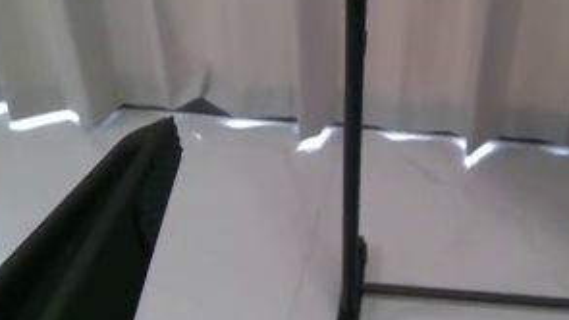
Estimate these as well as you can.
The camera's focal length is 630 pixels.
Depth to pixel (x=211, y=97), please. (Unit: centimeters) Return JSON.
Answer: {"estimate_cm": 169}
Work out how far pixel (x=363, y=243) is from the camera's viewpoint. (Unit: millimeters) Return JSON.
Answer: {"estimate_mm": 1219}
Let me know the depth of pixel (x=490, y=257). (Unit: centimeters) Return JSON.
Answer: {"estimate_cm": 119}
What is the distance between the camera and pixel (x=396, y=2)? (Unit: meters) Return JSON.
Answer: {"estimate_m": 1.40}
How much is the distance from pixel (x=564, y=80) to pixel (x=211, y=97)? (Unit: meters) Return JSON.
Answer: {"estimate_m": 0.90}
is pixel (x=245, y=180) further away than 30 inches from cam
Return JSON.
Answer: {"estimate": true}
